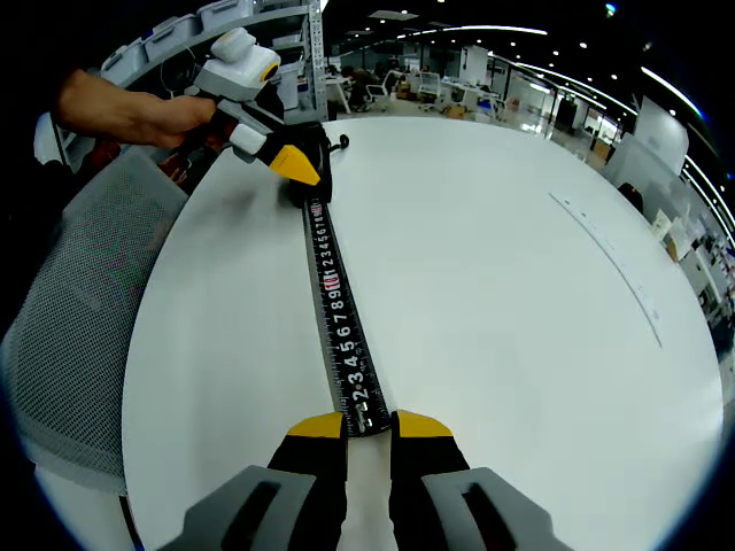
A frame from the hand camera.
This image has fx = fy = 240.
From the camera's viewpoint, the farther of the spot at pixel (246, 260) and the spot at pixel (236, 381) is the spot at pixel (246, 260).
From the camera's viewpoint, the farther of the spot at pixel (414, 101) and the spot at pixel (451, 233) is the spot at pixel (414, 101).
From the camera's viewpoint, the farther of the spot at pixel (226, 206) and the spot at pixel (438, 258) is the spot at pixel (226, 206).
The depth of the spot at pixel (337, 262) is 180 millimeters.
